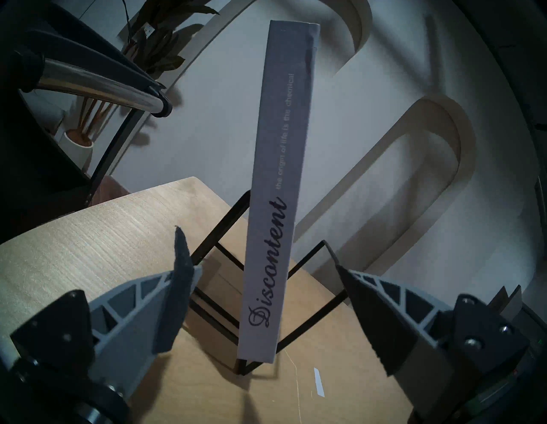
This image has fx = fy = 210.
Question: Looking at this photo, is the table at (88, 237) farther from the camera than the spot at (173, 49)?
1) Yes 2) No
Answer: 2

